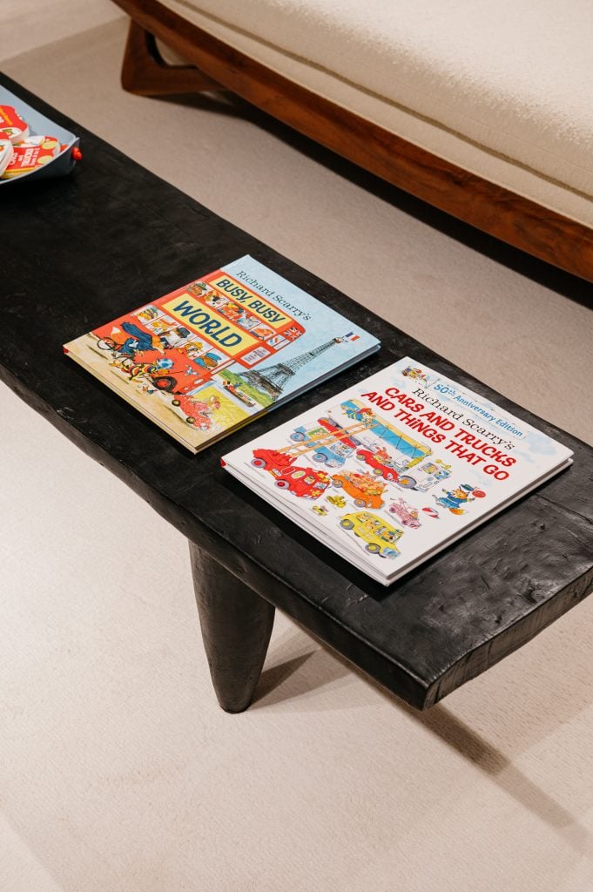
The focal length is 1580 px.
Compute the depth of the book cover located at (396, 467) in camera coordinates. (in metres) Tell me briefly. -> Somewhere near 1.79 m.
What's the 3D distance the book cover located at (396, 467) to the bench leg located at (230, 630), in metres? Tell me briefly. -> Roughly 0.33 m.
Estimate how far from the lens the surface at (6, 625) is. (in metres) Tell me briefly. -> It's roughly 2.19 m from the lens.
